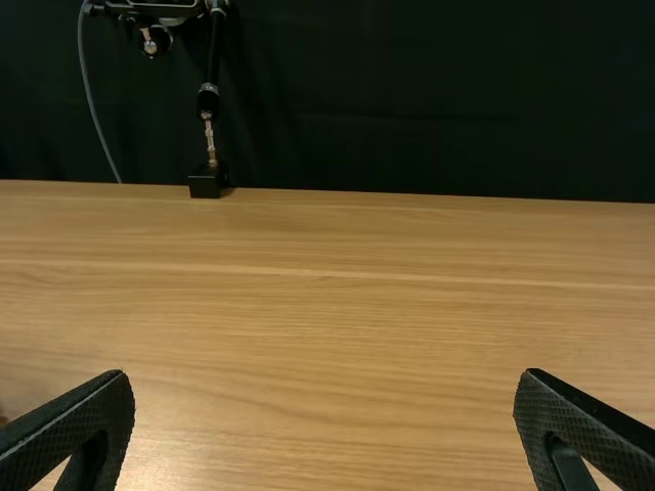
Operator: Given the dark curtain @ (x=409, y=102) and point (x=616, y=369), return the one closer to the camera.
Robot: Point (x=616, y=369).
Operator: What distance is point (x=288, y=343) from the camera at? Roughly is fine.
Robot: Approximately 13 inches.
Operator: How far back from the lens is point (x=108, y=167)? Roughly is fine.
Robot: Approximately 29 inches.
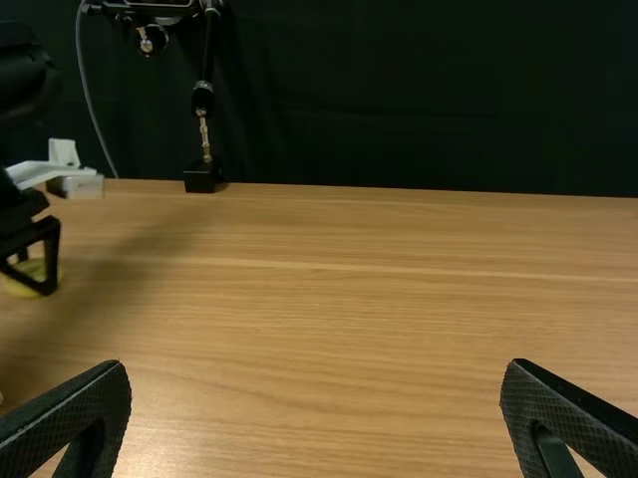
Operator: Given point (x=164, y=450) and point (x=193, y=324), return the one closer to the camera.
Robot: Point (x=164, y=450).
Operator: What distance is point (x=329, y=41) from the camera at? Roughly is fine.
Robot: Approximately 24 inches.
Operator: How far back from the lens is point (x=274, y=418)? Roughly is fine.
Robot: Approximately 10 inches.
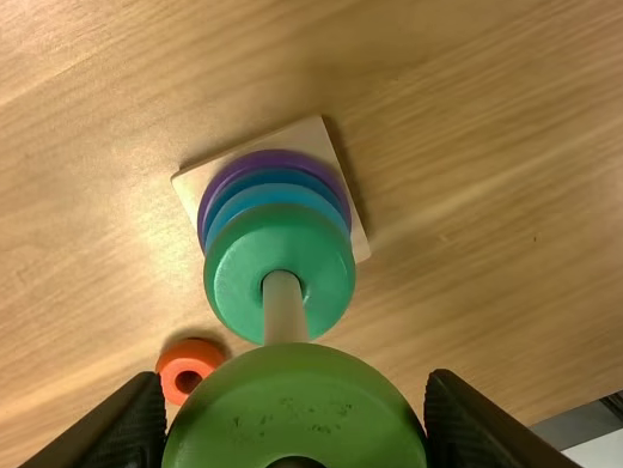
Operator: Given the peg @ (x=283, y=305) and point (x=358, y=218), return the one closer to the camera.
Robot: The peg @ (x=283, y=305).
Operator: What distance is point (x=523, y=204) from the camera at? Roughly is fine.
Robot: Approximately 11 inches.
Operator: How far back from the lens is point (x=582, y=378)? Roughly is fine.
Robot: Approximately 13 inches.
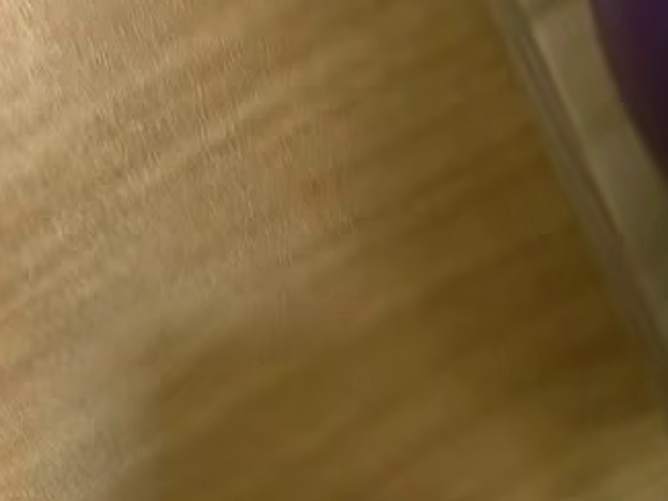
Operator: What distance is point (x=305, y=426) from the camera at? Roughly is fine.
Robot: Approximately 4 inches.
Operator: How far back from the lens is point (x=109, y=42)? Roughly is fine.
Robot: Approximately 4 inches.
